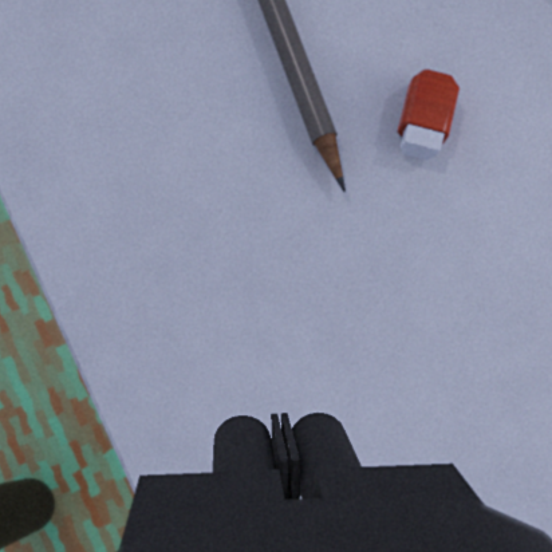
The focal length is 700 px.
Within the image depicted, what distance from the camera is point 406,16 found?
1.301 ft

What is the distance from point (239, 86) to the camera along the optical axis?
380mm

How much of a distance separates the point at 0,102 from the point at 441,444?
0.285 metres

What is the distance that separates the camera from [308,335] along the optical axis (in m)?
0.352

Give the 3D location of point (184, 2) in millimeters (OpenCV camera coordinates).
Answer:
(-50, -149, 389)

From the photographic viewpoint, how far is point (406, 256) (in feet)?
1.198

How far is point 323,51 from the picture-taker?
388mm

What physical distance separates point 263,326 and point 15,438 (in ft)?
3.138

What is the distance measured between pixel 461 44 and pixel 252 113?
121 mm

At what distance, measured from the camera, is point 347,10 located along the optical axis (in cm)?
39.5

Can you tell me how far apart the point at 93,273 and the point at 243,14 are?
0.164m

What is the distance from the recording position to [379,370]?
13.80 inches

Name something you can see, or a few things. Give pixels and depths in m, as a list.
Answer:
- marker [298,67]: 0.369 m
- plug [428,113]: 0.365 m

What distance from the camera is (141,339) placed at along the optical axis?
13.58 inches

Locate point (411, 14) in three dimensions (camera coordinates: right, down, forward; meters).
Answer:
(0.074, -0.143, 0.397)
